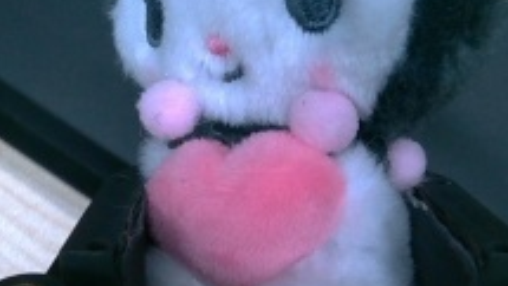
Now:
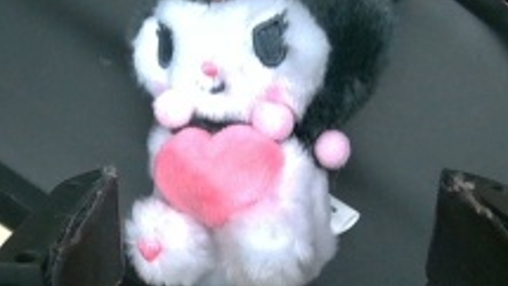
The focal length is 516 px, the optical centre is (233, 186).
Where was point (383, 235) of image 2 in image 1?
hidden
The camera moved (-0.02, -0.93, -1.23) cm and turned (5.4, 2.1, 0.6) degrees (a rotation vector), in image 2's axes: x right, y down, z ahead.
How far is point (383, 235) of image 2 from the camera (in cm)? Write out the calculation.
In image 1: hidden, so can't triangulate
Depth ≈ 17.2 cm
